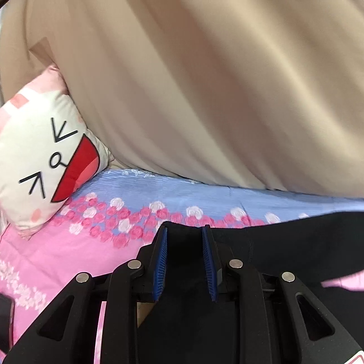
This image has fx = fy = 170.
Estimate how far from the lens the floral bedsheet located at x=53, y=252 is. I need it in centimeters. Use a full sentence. The distance from the camera to the floral bedsheet located at x=53, y=252 is 27.6 cm.
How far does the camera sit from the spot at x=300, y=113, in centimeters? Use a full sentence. From the viewpoint of this photo, the spot at x=300, y=113 is 19.4 cm away.
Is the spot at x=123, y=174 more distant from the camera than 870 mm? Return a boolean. False
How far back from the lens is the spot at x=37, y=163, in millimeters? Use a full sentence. From the viewpoint of this photo, the spot at x=37, y=163 is 265 mm away.
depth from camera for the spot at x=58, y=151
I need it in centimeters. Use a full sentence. The spot at x=58, y=151 has a depth from the camera of 30.1 cm.
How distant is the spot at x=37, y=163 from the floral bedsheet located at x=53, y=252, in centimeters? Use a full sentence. The floral bedsheet located at x=53, y=252 and the spot at x=37, y=163 are 19.1 cm apart.
